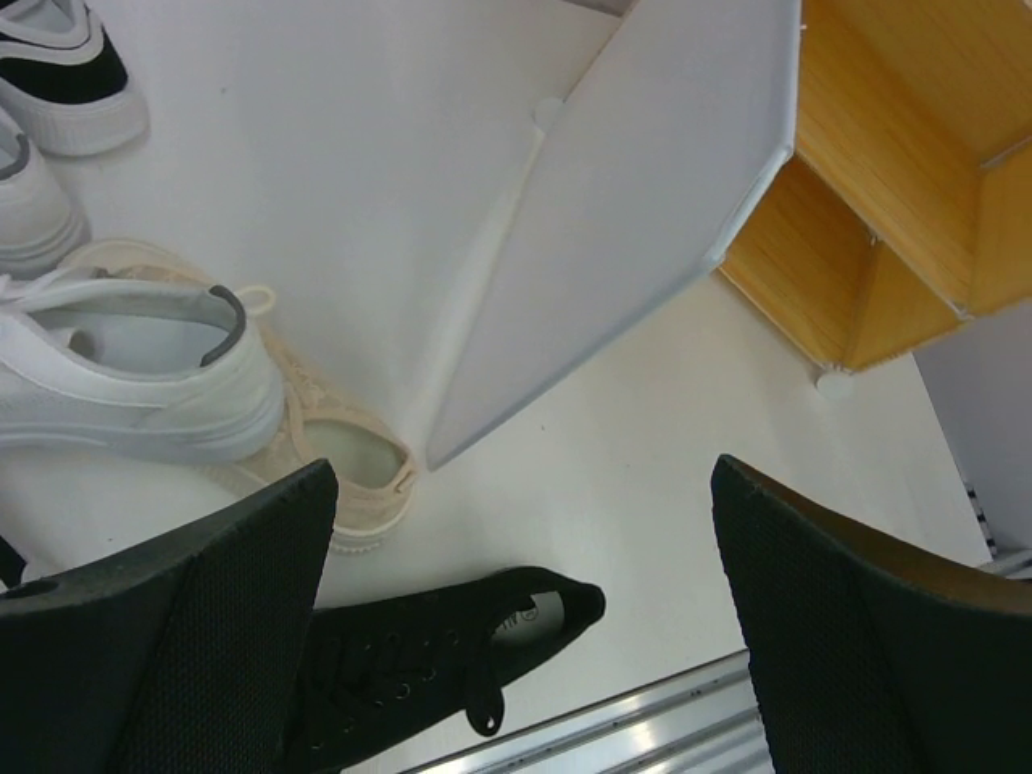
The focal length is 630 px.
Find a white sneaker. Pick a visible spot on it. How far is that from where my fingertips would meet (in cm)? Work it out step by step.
Where the fingertips would meet: at (518, 468), depth ≈ 14.9 cm
White sneaker: at (126, 366), depth ≈ 28.9 cm
Ahead = object depth - fingertip depth = 28.9 - 14.9 = 14.0 cm
Right of the fingertips ≈ -18.3 cm
Down from the fingertips ≈ -2.9 cm
Distance = √(ahead² + right² + down²) = √(14.0² + (-18.3)² + (-2.9)²) = 23.2 cm
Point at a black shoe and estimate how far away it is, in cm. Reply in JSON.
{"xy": [395, 665], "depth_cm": 34.9}
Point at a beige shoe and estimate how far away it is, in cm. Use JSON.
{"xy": [324, 423], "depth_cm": 37.0}
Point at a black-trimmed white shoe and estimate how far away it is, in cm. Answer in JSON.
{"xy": [70, 92], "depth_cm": 37.4}
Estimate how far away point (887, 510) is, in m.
0.671
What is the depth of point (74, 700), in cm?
6.4
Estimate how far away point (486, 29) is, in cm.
63.7
